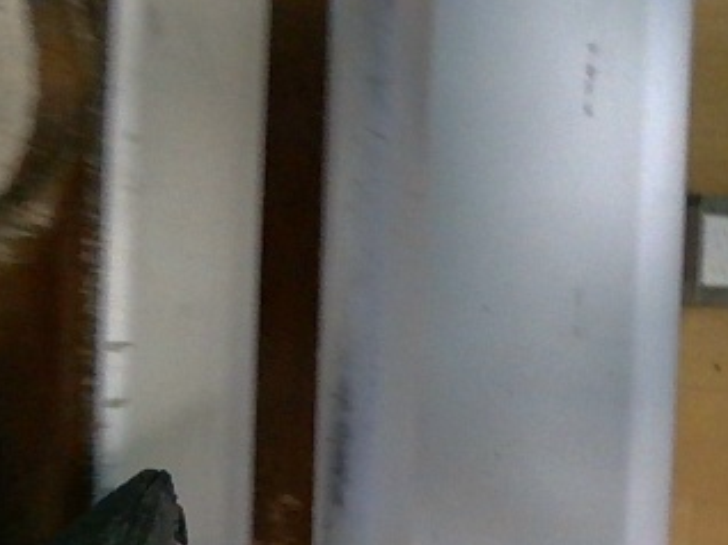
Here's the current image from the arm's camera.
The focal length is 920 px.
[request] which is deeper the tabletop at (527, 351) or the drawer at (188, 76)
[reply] tabletop
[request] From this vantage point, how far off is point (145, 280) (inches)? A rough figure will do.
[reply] 5
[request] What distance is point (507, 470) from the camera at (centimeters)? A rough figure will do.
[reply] 27
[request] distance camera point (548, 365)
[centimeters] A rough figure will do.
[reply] 27
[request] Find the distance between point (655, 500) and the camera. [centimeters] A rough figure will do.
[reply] 25
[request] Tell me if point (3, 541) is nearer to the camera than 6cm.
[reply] no
